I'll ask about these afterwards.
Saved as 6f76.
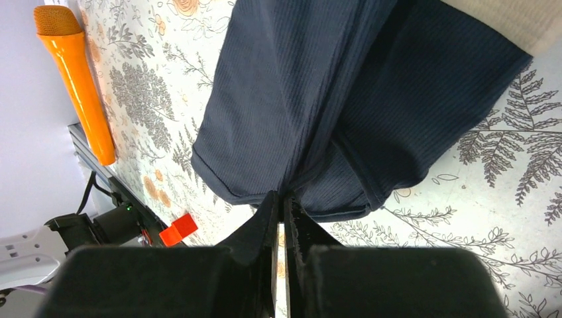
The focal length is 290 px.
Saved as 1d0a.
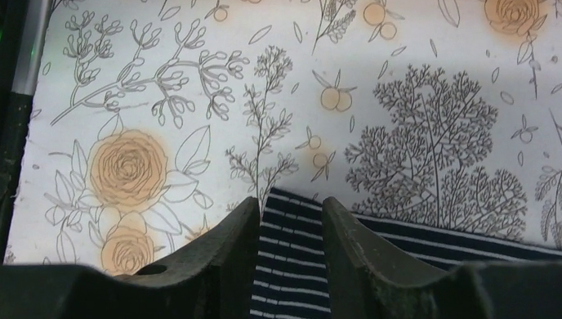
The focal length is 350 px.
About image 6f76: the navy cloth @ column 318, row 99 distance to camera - 13.9 cm
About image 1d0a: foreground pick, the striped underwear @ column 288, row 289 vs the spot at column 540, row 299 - the spot at column 540, row 299
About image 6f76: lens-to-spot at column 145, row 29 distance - 27.6 cm
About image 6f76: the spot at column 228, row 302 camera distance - 3.5 cm
